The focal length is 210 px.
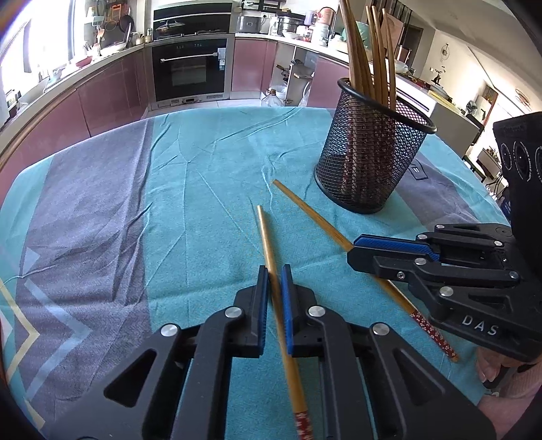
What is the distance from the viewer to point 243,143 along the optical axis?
0.209 m

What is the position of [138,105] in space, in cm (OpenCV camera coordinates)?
(-120.8, -101.7, 137.9)

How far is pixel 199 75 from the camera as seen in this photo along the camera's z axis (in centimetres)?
165.0

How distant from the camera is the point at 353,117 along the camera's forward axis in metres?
0.124

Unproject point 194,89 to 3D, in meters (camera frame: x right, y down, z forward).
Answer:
(-0.811, -1.342, 1.764)

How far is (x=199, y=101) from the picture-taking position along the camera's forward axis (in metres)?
1.888

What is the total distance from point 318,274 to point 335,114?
4.78 inches

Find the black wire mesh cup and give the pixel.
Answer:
(369,152)

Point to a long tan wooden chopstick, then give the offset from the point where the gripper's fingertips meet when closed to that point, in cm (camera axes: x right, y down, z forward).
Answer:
(266, 237), offset (-0.4, -2.2, 1.0)

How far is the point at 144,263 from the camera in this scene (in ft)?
0.375

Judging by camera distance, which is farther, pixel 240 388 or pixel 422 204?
pixel 422 204

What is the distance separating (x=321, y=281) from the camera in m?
0.127

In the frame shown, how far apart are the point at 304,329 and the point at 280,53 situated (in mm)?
2026

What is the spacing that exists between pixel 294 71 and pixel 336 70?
59.5 centimetres

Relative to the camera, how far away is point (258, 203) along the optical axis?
0.160m

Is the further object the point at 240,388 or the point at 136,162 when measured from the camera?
the point at 136,162

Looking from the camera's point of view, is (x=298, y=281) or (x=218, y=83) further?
(x=218, y=83)

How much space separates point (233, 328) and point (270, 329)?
0.041 metres

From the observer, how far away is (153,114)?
1.666 metres
